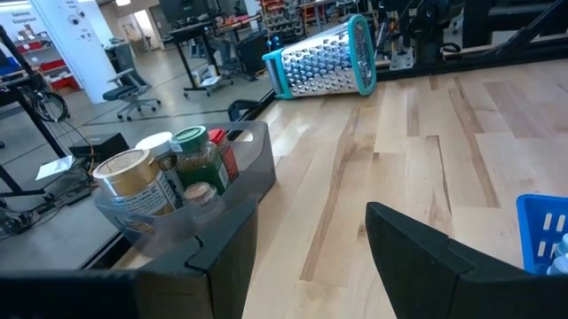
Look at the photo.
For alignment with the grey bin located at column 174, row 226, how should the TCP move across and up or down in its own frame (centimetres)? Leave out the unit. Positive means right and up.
[-11.7, -9.4]

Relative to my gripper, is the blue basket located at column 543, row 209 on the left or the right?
right

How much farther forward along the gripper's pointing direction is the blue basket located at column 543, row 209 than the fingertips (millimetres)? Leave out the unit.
86

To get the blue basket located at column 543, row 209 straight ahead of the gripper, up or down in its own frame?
down

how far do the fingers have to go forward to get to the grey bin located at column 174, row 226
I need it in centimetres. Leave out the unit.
13.8

